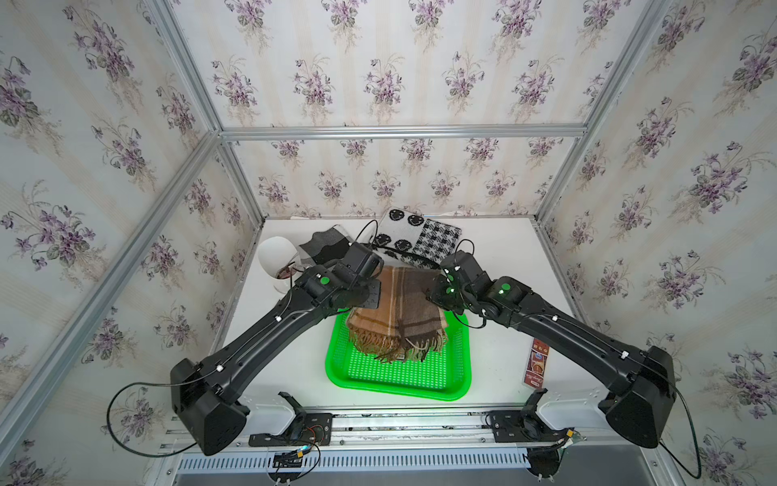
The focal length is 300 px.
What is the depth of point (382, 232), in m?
1.127
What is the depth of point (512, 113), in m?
0.958
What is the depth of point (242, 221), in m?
1.148
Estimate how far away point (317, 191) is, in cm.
117.3
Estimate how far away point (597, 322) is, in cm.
96.3
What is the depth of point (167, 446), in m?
0.739
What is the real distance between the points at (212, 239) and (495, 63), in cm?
101.9
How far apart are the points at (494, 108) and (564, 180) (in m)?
0.407
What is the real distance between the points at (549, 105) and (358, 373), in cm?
100.4
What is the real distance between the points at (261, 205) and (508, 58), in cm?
101.7
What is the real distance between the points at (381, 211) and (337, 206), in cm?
18.3
